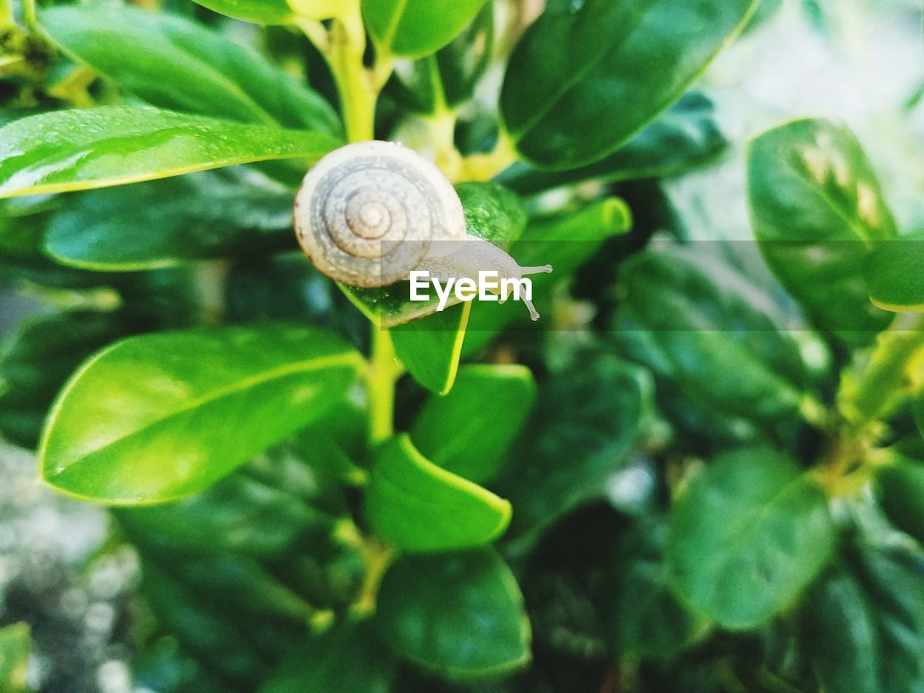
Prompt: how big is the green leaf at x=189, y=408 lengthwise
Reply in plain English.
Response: The longest visible dimension of the green leaf at x=189, y=408 is 1.2 inches.

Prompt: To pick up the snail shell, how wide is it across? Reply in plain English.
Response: The true width of the snail shell is 0.6 inches.

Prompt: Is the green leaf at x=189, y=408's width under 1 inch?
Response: Yes

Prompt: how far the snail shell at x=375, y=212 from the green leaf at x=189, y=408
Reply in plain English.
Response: Taking depth into account, the snail shell at x=375, y=212 and the green leaf at x=189, y=408 are 0.9 inches apart.

